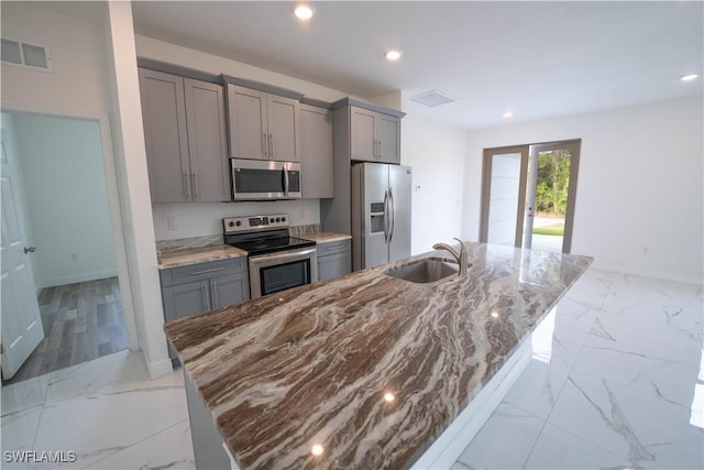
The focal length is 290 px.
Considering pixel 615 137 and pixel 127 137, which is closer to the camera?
pixel 127 137

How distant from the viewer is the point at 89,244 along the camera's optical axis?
15.4 ft

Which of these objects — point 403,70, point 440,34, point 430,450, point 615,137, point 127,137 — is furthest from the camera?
point 615,137

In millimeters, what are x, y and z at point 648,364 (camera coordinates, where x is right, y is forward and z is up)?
(2350, 2338, -1029)

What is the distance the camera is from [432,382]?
32.7 inches

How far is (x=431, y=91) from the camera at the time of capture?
147 inches

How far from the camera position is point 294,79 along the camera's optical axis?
3.33 m

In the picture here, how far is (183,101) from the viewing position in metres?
2.41

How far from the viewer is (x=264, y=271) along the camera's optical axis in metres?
2.64

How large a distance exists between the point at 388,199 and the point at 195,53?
238cm

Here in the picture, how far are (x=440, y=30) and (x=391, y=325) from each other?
7.71 ft

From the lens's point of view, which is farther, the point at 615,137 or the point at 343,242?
the point at 615,137

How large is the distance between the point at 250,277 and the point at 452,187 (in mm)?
4678

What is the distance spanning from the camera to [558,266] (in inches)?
80.5

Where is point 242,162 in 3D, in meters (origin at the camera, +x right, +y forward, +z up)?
(-1.01, 2.72, 0.67)

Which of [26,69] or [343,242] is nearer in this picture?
[26,69]

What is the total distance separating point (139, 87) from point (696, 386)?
446 cm

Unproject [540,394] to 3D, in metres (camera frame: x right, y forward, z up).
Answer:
(1.30, 2.03, -1.10)

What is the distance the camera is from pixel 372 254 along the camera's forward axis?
11.2 ft

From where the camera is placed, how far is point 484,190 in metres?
6.14

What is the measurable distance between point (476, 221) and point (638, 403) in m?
4.60

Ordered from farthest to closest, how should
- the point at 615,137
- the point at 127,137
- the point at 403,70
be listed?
the point at 615,137 > the point at 403,70 > the point at 127,137

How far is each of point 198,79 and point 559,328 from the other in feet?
13.3
